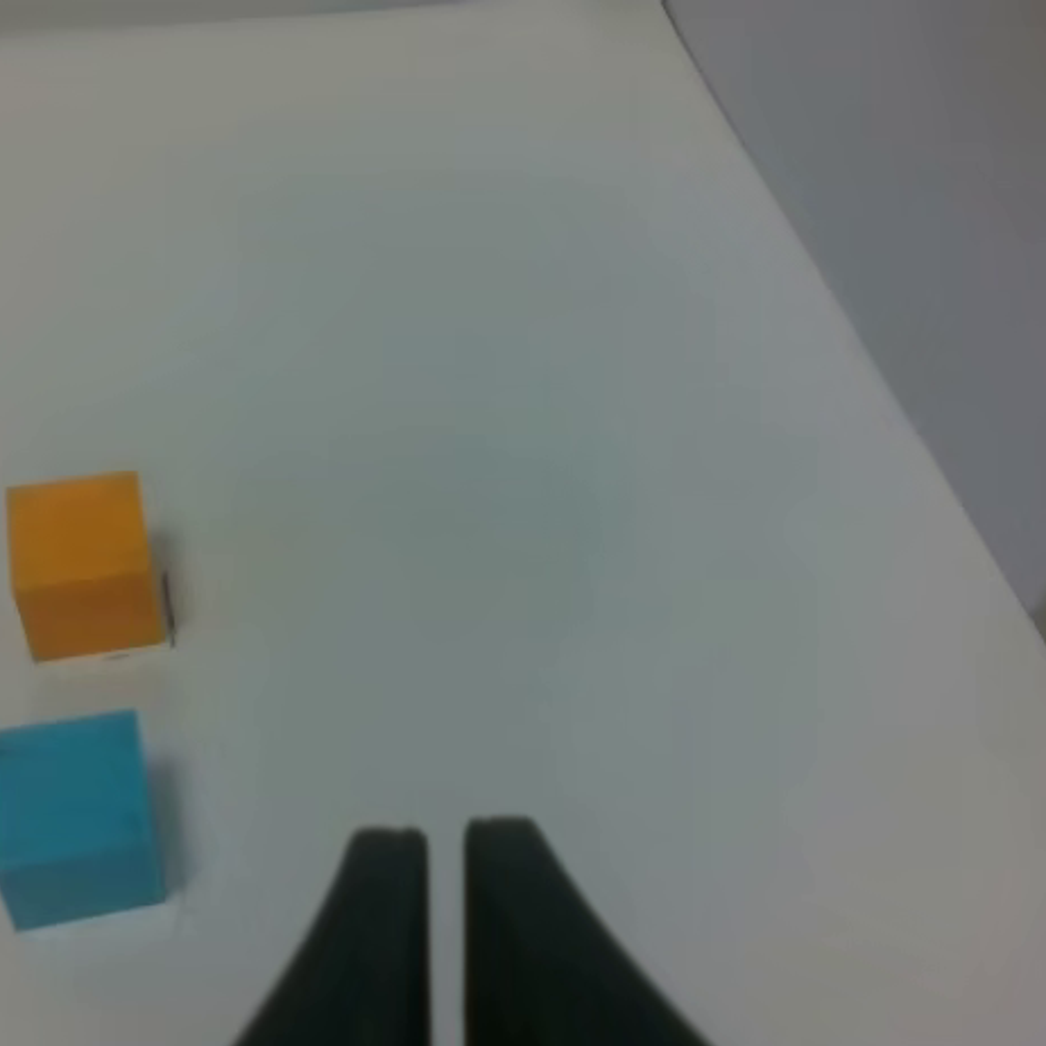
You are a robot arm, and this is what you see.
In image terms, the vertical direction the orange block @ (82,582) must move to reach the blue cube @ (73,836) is down.
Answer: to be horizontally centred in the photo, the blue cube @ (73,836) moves right.
